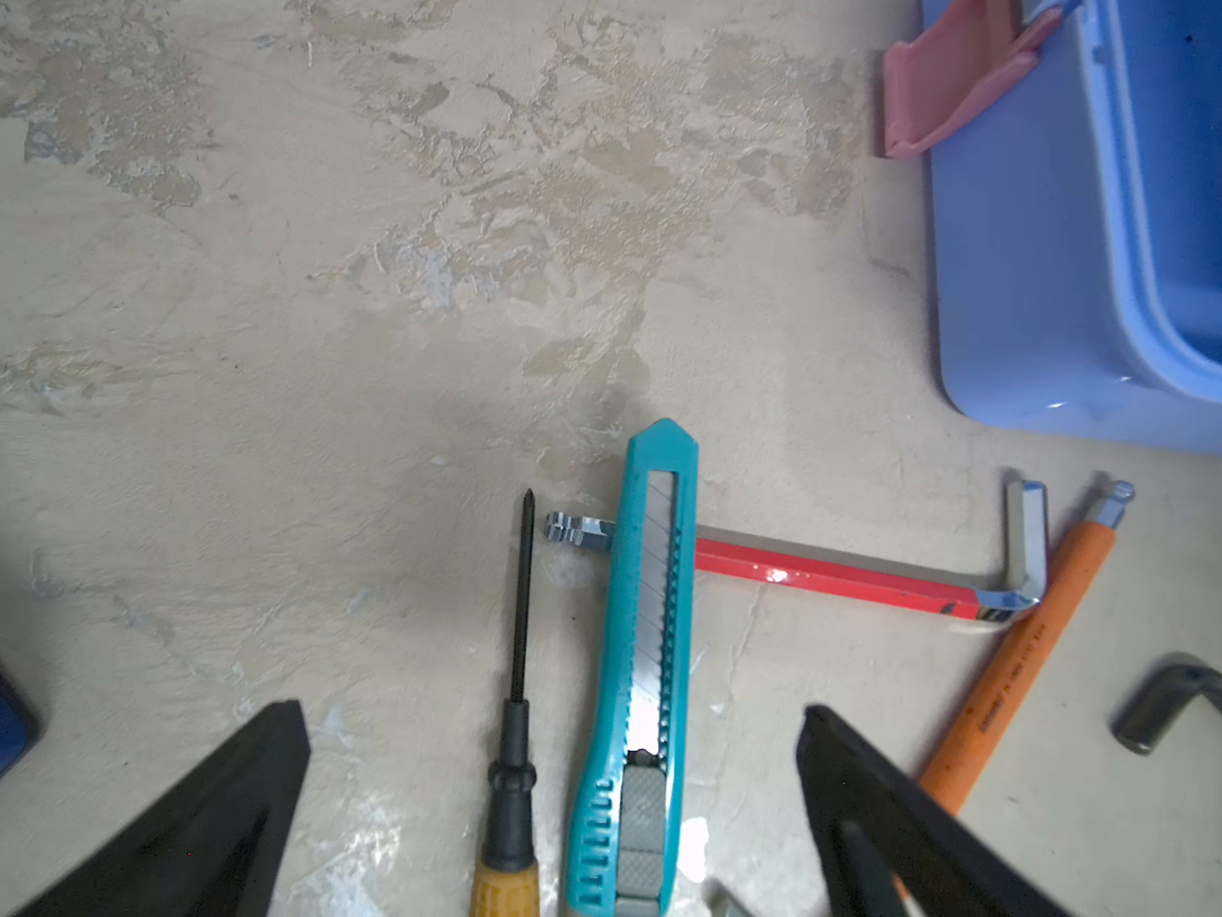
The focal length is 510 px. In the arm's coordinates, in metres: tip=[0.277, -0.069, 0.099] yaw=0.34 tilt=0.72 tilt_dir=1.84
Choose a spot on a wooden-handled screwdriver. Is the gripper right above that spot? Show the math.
Wooden-handled screwdriver: at (517, 635)
Going straight down, the gripper lands at: (527, 669)
Offset right in the image ~ -0.003 m
Offset up in the image ~ 0.010 m
Image right, in the arm's axes = (cos(yaw), sin(yaw)) = (cos(0.34), sin(0.34)) = (0.943, 0.333)
Image up, in the arm's axes = (-sin(yaw), cos(yaw)) = (-0.333, 0.943)
Move = offset right * image right + offset up * image up = -0.003 * (0.943, 0.333) + 0.010 * (-0.333, 0.943) = (-0.006, 0.008) m
Target = tip + move = (0.277, -0.069) + (-0.006, 0.008) = (0.271, -0.061) m
Distance to move = sqrt((-0.006)**2 + 0.008**2) = 0.010 m
Lined up (within 0.02 m)? 0.010 < 0.02, so yes
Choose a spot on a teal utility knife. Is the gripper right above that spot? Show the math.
Teal utility knife: at (643, 675)
Going straight down, the gripper lands at: (527, 669)
Offset right in the image ~ 0.036 m
Offset up in the image ~ 0.000 m
Image right, in the arm's axes = (cos(yaw), sin(yaw)) = (cos(0.34), sin(0.34)) = (0.943, 0.333)
Image up, in the arm's axes = (-sin(yaw), cos(yaw)) = (-0.333, 0.943)
Move = offset right * image right + offset up * image up = 0.036 * (0.943, 0.333) + 0.000 * (-0.333, 0.943) = (0.034, 0.012) m
Target = tip + move = (0.277, -0.069) + (0.034, 0.012) = (0.311, -0.057) m
Distance to move = sqrt(0.034**2 + 0.012**2) = 0.036 m
Lined up (within 0.02 m)? 0.036 >= 0.02, so no
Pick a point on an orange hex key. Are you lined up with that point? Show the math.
Orange hex key: at (1017, 659)
Going straight down, the gripper lands at: (527, 669)
Offset right in the image ~ 0.170 m
Offset up in the image ~ 0.001 m
Image right, in the arm's axes = (cos(yaw), sin(yaw)) = (cos(0.34), sin(0.34)) = (0.943, 0.333)
Image up, in the arm's axes = (-sin(yaw), cos(yaw)) = (-0.333, 0.943)
Move = offset right * image right + offset up * image up = 0.170 * (0.943, 0.333) + 0.001 * (-0.333, 0.943) = (0.160, 0.058) m
Target = tip + move = (0.277, -0.069) + (0.160, 0.058) = (0.437, -0.011) m
Distance to move = sqrt(0.160**2 + 0.058**2) = 0.170 m
Lined up (within 0.02 m)? 0.170 >= 0.02, so no
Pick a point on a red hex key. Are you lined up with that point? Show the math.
Red hex key: at (834, 571)
Going straight down, the gripper lands at: (527, 669)
Offset right in the image ~ 0.108 m
Offset up in the image ~ 0.029 m
Image right, in the arm's axes = (cos(yaw), sin(yaw)) = (cos(0.34), sin(0.34)) = (0.943, 0.333)
Image up, in the arm's axes = (-sin(yaw), cos(yaw)) = (-0.333, 0.943)
Move = offset right * image right + offset up * image up = 0.108 * (0.943, 0.333) + 0.029 * (-0.333, 0.943) = (0.092, 0.063) m
Target = tip + move = (0.277, -0.069) + (0.092, 0.063) = (0.369, -0.006) m
Distance to move = sqrt(0.092**2 + 0.063**2) = 0.112 m
Lined up (within 0.02 m)? 0.112 >= 0.02, so no
